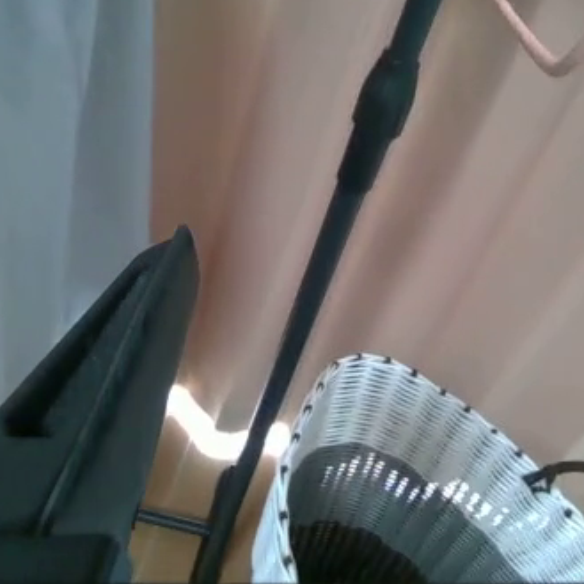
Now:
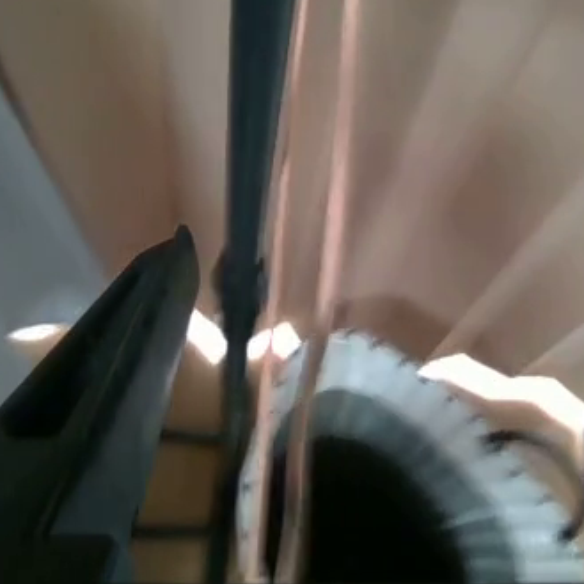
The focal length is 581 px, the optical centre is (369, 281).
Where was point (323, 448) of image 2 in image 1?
[323, 536]
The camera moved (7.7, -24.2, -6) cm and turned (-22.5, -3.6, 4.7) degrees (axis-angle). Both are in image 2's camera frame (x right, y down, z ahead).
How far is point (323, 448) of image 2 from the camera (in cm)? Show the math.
Match in image 1: (323, 536)
Lens distortion: small
With the camera's turn undone = (323, 536) rotated by (22.5, 3.6, -4.7) degrees = (373, 294)
Disparity in y = 294 - 448 = -154 px
Pixels from centre = 294 - 281 = 13 px
Depth = (focal length · move down - pixels from centre · move ahead) / disparity = (581 · (-24.2) - 13 · (-6)) / (-154) = (-14060.2 - (-78)) / (-154) = -13982.2 / (-154) = 90.8 cm
